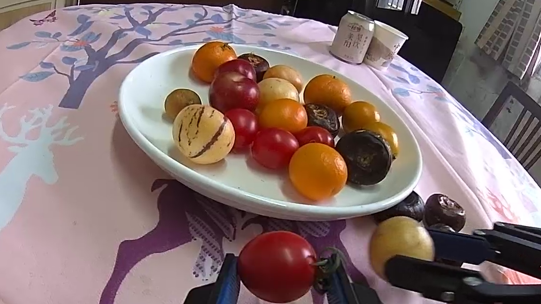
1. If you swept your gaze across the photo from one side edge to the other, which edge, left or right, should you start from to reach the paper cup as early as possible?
right
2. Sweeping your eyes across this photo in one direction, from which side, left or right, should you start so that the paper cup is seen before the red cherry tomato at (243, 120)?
right
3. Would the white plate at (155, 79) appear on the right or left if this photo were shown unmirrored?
left
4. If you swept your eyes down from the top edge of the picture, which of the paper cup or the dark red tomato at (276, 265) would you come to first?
the paper cup
